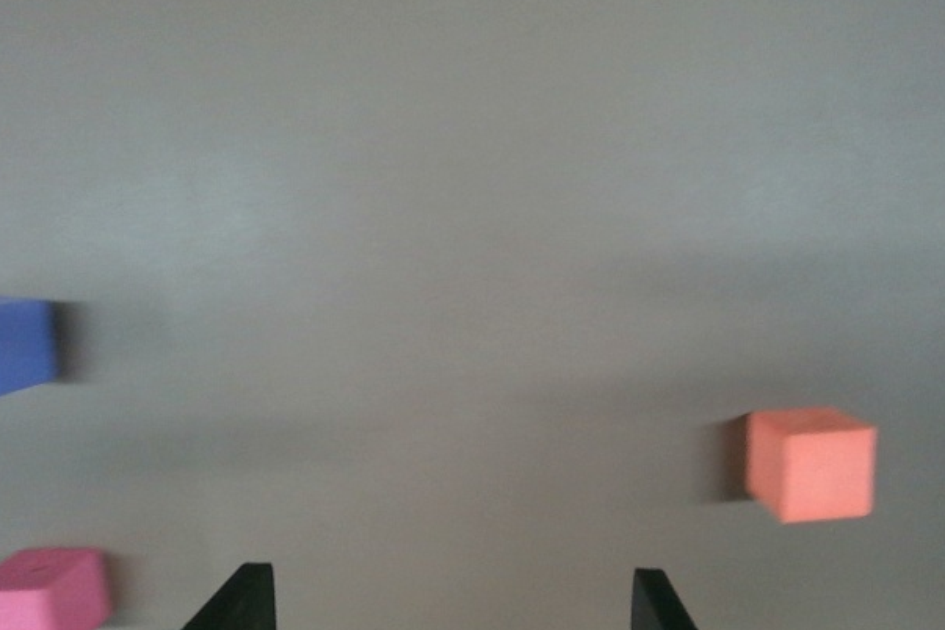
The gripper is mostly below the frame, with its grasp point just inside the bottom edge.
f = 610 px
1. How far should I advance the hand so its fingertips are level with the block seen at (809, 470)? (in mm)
240
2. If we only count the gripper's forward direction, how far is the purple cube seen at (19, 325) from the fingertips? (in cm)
24.7
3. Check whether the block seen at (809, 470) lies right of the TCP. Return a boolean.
True
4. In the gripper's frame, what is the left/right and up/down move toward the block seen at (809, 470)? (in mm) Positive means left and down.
(-223, +25)
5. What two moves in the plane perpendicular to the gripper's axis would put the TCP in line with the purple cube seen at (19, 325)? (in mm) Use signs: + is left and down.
(+308, -72)
